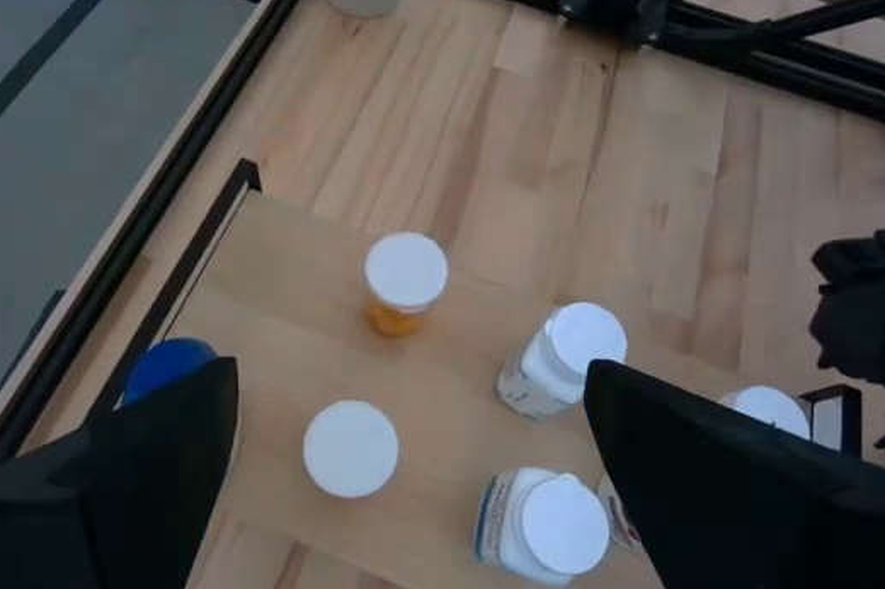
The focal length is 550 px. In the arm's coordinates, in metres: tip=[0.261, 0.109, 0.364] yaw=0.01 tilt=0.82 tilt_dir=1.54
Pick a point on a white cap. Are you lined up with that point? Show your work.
White cap: pixel (353, 441)
Where the gripper would land if it went straight down: (373, 510)
Gap right in the picture ≈ -0.013 m
Gap up in the picture ≈ 0.024 m
Picture right, in the arm's axes = (cos(yaw), sin(yaw)) = (cos(0.01), sin(0.01)) = (1.000, 0.010)
Picture up, in the arm's axes = (-sin(yaw), cos(yaw)) = (-0.010, 1.000)
Move = gap right × picture right + gap up × picture up = -0.013 × (1.000, 0.010) + 0.024 × (-0.010, 1.000) = (-0.013, 0.024) m
New position = tip + move = (0.261, 0.109) + (-0.013, 0.024) = (0.248, 0.133) m
Length of the move = √((-0.013)² + 0.024²) = 0.027 m
Lined up (within 0.02 m)? 0.027 ≥ 0.02, so no
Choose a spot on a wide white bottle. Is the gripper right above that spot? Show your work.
Wide white bottle: pixel (579, 337)
Where the gripper would land if it went straight down: (373, 510)
Gap right in the picture ≈ 0.102 m
Gap up in the picture ≈ 0.076 m
Picture right, in the arm's axes = (cos(yaw), sin(yaw)) = (cos(0.01), sin(0.01)) = (1.000, 0.010)
Picture up, in the arm's axes = (-sin(yaw), cos(yaw)) = (-0.010, 1.000)
Move = gap right × picture right + gap up × picture up = 0.102 × (1.000, 0.010) + 0.076 × (-0.010, 1.000) = (0.101, 0.077) m
New position = tip + move = (0.261, 0.109) + (0.101, 0.077) = (0.362, 0.186) m
Length of the move = √(0.101² + 0.077²) = 0.127 m
Lined up (within 0.02 m)? 0.127 ≥ 0.02, so no
